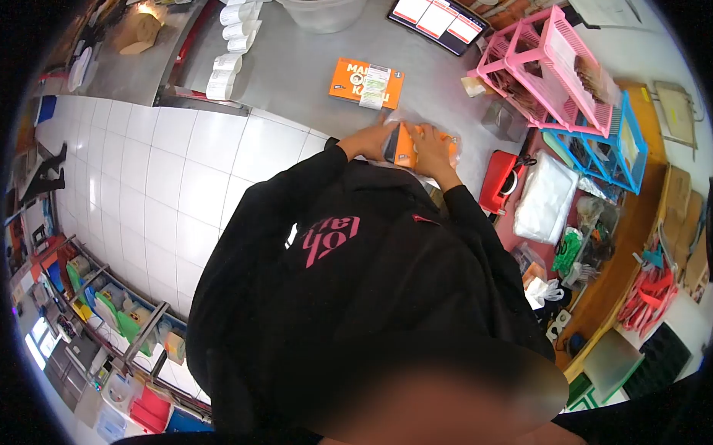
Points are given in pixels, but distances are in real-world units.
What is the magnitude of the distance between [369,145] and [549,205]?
0.71 m

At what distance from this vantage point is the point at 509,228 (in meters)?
0.70

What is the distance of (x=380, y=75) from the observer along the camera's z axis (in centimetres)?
50.2

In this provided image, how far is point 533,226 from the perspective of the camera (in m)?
0.67

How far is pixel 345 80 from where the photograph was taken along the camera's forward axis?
0.51 meters

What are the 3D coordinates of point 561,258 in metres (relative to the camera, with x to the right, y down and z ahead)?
(0.928, 0.158, 0.753)

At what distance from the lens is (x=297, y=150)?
136.4 centimetres

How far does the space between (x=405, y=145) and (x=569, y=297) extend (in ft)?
3.84

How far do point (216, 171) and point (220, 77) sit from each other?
105.6 centimetres

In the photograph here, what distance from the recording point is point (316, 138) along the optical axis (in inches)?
53.13

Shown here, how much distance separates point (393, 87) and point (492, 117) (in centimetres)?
34.7

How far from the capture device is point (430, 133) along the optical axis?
0.52 metres

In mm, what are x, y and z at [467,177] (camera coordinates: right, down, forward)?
(342, -142, 665)

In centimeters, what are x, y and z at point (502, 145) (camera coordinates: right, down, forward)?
(47.2, -25.8, 63.2)

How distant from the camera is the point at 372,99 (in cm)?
53.0

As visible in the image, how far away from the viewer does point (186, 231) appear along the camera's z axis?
1512mm

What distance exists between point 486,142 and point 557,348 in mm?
1090

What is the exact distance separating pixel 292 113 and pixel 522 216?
79.3 centimetres
